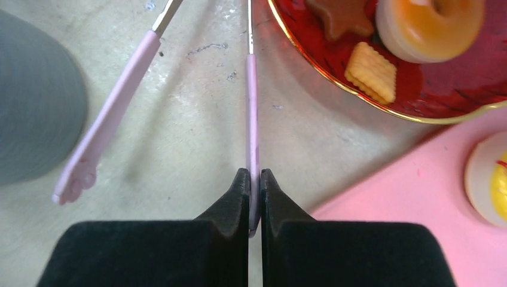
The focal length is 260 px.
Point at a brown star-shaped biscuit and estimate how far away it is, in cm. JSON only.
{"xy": [341, 12], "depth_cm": 17.0}
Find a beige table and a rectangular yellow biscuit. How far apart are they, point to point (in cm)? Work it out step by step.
Beige table: at (179, 155), depth ≈ 17.3 cm
Rectangular yellow biscuit: at (371, 72), depth ≈ 15.6 cm
Offset in the image plane ≈ 13.1 cm
Depth offset = 17.3 - 15.6 = 1.7 cm
Distance = √(offset in the image plane² + depth offset²) = √(13.1² + 1.7²) = 13.2 cm
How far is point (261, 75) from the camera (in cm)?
17.9
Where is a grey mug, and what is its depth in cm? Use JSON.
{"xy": [30, 101], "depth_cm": 11.9}
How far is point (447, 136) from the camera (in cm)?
19.2
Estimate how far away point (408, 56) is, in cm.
16.8
